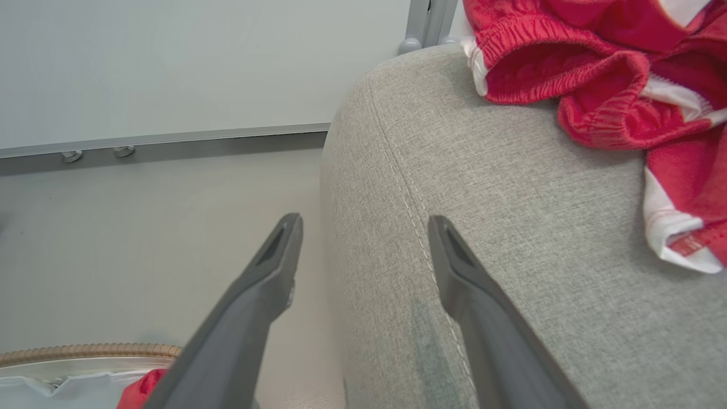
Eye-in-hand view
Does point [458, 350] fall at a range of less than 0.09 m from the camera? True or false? False.
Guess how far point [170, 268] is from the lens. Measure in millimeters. 485 mm.
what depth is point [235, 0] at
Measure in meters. 0.429 m.
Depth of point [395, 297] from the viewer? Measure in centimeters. 16.3 cm.
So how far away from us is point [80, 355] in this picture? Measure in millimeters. 272 mm.
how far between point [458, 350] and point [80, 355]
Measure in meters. 0.339 m.
